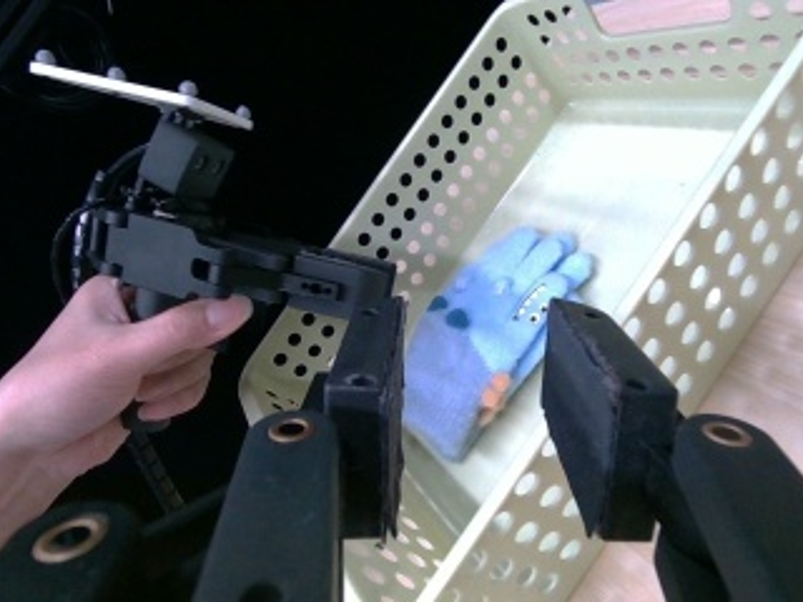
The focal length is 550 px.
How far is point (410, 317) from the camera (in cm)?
37.5
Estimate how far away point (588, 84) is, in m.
0.343
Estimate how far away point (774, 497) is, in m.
0.052
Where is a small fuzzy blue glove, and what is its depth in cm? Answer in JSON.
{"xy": [475, 352], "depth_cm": 28.2}
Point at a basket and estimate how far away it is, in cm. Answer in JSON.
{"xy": [673, 141], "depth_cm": 29.5}
